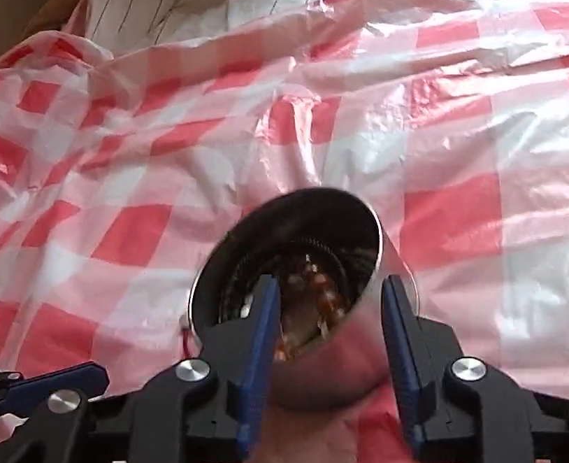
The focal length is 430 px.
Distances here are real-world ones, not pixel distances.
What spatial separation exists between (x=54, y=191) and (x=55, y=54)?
0.883ft

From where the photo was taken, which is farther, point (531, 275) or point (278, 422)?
point (278, 422)

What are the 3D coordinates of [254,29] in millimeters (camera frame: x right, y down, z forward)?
(-36, -218, 433)

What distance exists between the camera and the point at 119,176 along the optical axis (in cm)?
36.4

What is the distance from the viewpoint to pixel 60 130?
518mm

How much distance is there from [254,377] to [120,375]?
6.50 inches

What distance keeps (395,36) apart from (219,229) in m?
0.235

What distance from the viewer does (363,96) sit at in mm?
306

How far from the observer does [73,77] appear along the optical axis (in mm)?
545

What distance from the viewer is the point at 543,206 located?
177 millimetres

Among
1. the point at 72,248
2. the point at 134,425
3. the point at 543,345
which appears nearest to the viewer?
the point at 134,425

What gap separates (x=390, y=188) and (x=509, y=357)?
0.414 feet

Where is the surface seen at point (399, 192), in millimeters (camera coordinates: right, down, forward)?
(64, -21, 235)

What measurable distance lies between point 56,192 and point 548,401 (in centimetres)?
44.1

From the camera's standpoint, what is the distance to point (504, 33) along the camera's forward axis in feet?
0.944

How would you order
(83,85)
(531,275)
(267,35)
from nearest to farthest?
(531,275) < (267,35) < (83,85)

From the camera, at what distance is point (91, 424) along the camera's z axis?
0.073 metres

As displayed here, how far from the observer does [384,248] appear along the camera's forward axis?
0.528 ft

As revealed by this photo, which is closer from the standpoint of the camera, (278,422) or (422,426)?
(422,426)

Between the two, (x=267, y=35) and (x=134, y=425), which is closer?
(x=134, y=425)

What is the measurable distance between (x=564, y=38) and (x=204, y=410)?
13.02 inches

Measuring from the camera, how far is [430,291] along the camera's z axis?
18.3 cm

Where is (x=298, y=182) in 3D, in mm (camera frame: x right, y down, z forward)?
(9, -32, 282)
